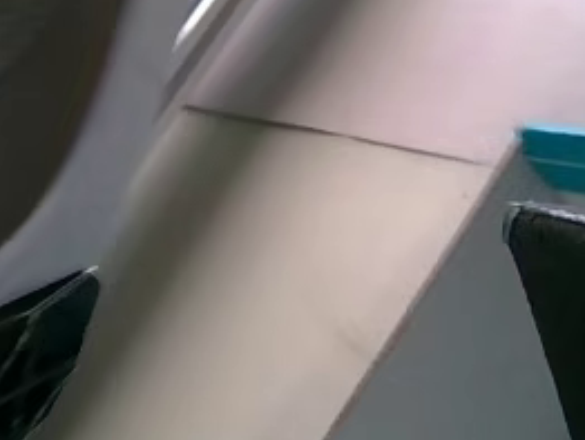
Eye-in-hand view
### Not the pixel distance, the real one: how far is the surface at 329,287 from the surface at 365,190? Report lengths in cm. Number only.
4.8

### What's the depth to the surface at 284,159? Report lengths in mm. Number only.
401

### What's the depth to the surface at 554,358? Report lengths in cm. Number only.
9.9

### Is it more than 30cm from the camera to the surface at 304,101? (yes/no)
Yes

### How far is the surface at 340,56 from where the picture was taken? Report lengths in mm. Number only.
429

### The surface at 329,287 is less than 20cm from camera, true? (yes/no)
No

